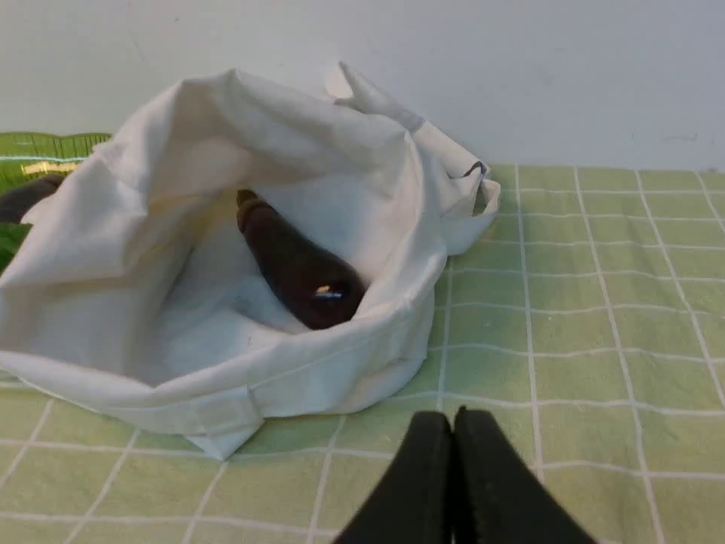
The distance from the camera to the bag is 415 mm.
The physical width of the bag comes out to 185 mm.
